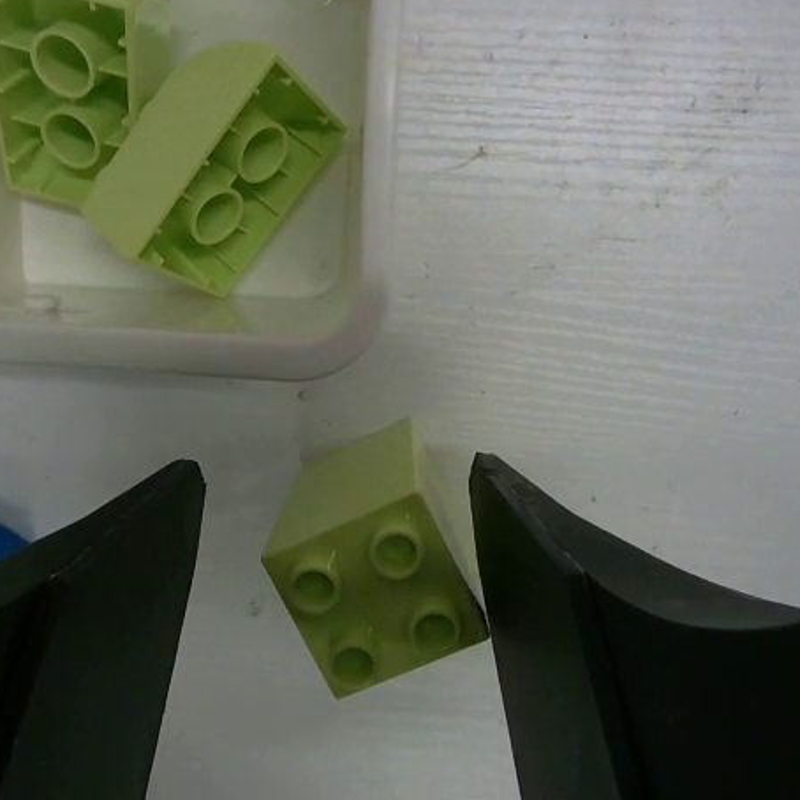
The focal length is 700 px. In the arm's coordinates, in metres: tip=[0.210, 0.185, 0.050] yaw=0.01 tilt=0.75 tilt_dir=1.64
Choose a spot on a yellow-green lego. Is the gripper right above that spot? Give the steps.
Yellow-green lego: at (365, 575)
Where the gripper would land: (335, 472)
Error right in the image ~ 0.007 m
Error up in the image ~ -0.012 m
Image right, in the arm's axes = (cos(yaw), sin(yaw)) = (cos(0.01), sin(0.01)) = (1.000, 0.010)
Image up, in the arm's axes = (-sin(yaw), cos(yaw)) = (-0.010, 1.000)
Move = error right * image right + error up * image up = 0.007 * (1.000, 0.010) + (-0.012) * (-0.010, 1.000) = (0.007, -0.012) m
Target = tip + move = (0.210, 0.185) + (0.007, -0.012) = (0.217, 0.173) m
Distance to move = sqrt(0.007**2 + (-0.012)**2) = 0.014 m
Lined up (within 0.02 m)? 0.014 < 0.02, so yes
